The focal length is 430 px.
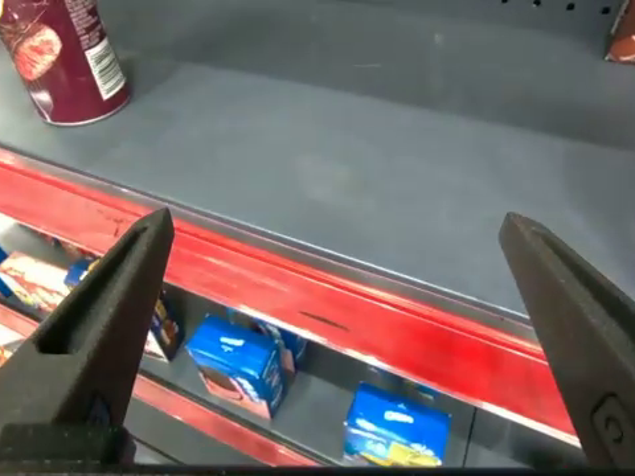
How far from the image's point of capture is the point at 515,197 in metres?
0.235

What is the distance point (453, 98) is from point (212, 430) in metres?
0.538

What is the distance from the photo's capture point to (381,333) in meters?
0.207

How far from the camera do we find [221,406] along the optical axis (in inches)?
23.15

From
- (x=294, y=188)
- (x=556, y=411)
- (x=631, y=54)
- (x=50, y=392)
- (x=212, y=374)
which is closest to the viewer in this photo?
(x=50, y=392)

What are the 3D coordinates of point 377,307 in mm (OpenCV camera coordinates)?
(27, 32, 202)

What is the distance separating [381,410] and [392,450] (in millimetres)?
44

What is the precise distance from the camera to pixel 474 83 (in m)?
0.308

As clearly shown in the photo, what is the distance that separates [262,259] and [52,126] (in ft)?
0.628

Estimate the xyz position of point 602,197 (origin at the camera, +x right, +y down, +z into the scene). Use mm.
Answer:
(151, -21, 232)

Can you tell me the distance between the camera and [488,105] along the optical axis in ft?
0.955

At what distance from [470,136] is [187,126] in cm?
18.4

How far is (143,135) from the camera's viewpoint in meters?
0.285

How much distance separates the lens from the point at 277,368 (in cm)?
53.5

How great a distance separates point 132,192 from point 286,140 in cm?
9.8

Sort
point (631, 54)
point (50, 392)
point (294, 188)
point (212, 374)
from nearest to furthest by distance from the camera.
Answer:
1. point (50, 392)
2. point (294, 188)
3. point (631, 54)
4. point (212, 374)

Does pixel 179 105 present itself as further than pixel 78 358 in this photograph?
Yes

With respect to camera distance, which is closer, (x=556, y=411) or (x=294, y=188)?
(x=556, y=411)

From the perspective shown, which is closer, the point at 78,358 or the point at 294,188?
the point at 78,358

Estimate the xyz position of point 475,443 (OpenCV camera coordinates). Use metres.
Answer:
(0.194, 0.253, 0.536)

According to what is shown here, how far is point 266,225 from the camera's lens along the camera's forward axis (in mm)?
229

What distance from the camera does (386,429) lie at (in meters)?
0.433

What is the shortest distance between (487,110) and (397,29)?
0.425 feet
